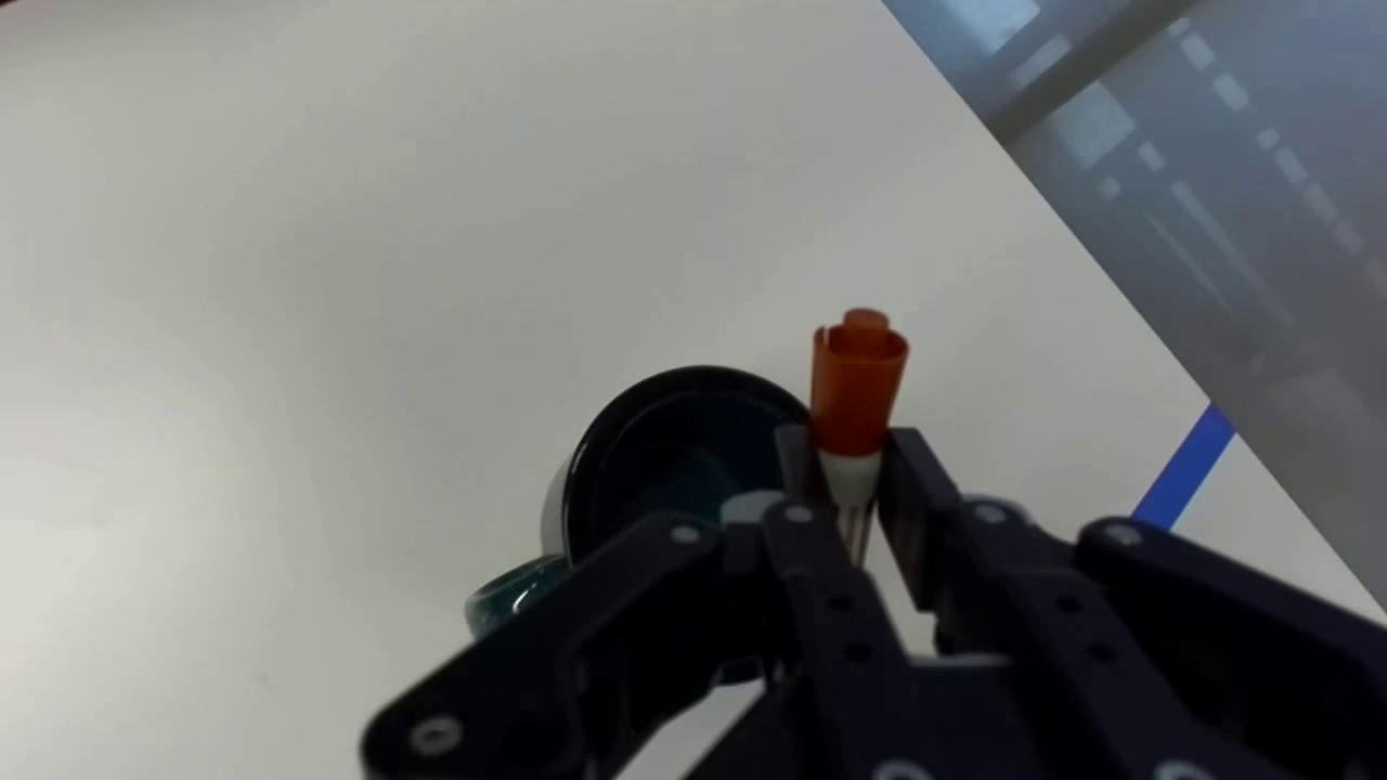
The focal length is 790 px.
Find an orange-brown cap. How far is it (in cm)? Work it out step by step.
Pixel: (859, 348)
Opposite edges: (854, 455), (863, 309)
Apparent size = √((863 − 854)² + (455 − 309)²) = 146 px
Physical size ≈ 3.0 cm
Depth = focal length × physical size ÷ apparent size = 790 × 3.0 ÷ 146 = 16.2 cm
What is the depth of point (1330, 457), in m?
1.39
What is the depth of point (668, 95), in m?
0.39
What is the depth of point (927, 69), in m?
0.44
